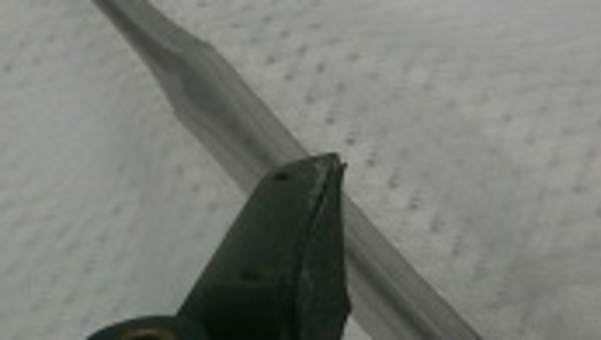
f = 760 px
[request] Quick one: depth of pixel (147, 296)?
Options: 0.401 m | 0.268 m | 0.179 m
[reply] 0.179 m
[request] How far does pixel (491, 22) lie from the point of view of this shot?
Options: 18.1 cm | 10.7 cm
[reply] 18.1 cm
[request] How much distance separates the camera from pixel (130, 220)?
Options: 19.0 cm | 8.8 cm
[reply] 19.0 cm
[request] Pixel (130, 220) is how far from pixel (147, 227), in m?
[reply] 0.006 m
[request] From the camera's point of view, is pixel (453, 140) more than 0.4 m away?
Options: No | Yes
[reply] No
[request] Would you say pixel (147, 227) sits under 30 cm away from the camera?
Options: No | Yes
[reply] Yes
